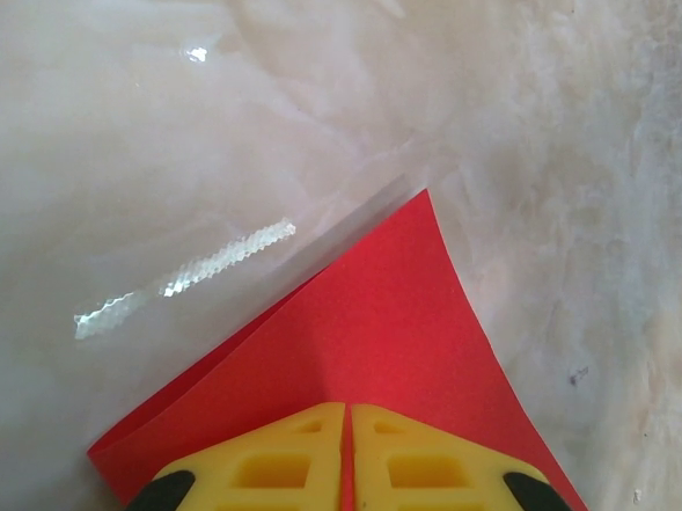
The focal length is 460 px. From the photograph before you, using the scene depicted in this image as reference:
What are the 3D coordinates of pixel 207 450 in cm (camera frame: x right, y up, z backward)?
(-2.1, -3.0, -7.0)

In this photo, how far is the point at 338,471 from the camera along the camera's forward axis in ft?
0.217

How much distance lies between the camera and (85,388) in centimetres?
7.3

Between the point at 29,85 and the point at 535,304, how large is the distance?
0.502 ft

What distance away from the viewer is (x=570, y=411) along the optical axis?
0.166m

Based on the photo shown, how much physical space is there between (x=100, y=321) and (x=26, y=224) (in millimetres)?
19

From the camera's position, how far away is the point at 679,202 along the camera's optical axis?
0.908 feet

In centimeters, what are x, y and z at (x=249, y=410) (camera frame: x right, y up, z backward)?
(-1.8, -3.0, -8.8)

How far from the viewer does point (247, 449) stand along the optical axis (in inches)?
2.79

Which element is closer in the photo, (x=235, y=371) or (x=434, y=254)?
(x=235, y=371)

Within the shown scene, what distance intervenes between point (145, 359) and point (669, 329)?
0.266 meters

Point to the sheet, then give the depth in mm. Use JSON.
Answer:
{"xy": [386, 313], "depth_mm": 112}

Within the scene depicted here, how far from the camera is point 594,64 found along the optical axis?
21.9 centimetres

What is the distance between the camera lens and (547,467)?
0.490ft

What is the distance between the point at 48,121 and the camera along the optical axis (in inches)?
2.91

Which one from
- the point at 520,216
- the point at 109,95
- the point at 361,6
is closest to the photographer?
the point at 109,95

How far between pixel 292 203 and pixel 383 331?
0.125ft

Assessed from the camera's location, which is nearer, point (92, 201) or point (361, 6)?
point (92, 201)
